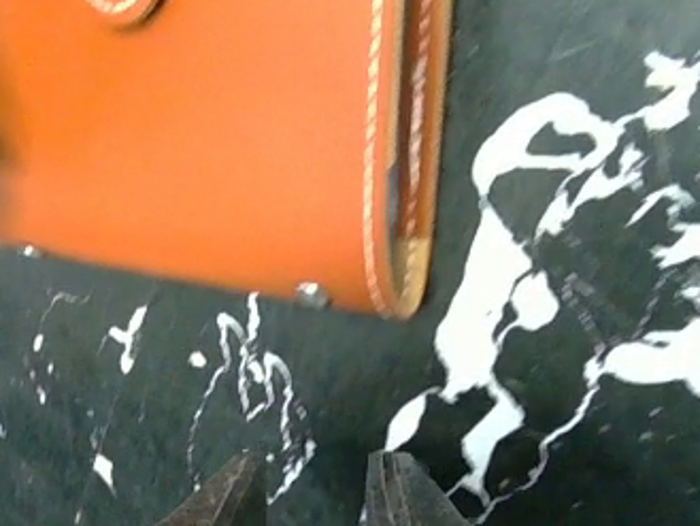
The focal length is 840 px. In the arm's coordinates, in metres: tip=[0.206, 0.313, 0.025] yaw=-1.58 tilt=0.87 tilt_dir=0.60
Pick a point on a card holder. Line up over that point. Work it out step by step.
Card holder: at (201, 39)
Spot straight below the gripper: (347, 451)
Gap right in the image ≈ -0.017 m
Gap up in the image ≈ 0.072 m
Image right, in the arm's axes = (cos(yaw), sin(yaw)) = (cos(-1.58), sin(-1.58)) = (-0.009, -1.000)
Image up, in the arm's axes = (-sin(yaw), cos(yaw)) = (1.000, -0.009)
Move = gap right · image right + gap up · image up = -0.017 · (-0.009, -1.000) + 0.072 · (1.000, -0.009) = (0.072, 0.016) m
Target = tip + move = (0.206, 0.313) + (0.072, 0.016) = (0.278, 0.329) m
Length of the move = √(0.072² + 0.016²) = 0.074 m
Already lined up (within 0.02 m)? 0.074 ≥ 0.02, so no
